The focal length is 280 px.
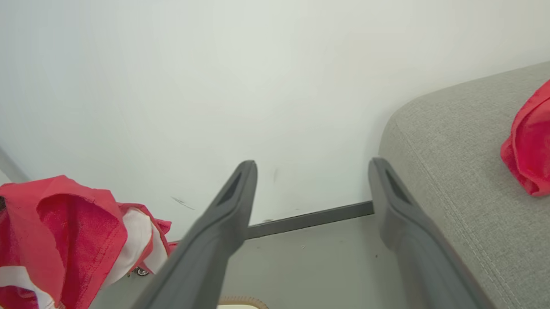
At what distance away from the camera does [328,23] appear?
460mm

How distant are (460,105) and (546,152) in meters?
0.175

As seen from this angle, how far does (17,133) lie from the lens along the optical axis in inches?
24.90

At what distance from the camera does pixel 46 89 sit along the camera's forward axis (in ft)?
1.875

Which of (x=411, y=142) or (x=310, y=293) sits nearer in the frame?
(x=411, y=142)

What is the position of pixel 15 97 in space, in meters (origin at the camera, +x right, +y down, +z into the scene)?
(-0.517, -0.113, 0.586)

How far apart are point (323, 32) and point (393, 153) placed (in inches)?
9.11

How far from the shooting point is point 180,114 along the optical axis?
22.74 inches

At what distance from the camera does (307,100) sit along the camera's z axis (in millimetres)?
538

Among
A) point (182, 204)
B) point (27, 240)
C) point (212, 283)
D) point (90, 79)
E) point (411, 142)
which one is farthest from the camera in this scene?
point (182, 204)

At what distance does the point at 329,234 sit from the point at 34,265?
582 millimetres

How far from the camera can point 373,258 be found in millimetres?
599

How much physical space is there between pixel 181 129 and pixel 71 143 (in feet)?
0.829

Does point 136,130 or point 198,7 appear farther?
point 136,130

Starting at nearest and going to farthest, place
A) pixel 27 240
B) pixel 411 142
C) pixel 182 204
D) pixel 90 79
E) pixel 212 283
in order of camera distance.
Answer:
pixel 212 283
pixel 27 240
pixel 411 142
pixel 90 79
pixel 182 204

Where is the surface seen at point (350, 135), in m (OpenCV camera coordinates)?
(0.157, -0.040, 0.571)

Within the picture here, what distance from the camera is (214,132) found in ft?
1.950

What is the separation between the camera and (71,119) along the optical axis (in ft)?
1.983

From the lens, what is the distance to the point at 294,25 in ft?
1.535

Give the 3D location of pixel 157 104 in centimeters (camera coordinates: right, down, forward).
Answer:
(-22.8, -9.8, 57.0)

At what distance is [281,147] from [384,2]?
0.324 metres

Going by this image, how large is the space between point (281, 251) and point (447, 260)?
0.674m

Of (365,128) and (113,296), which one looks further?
(113,296)
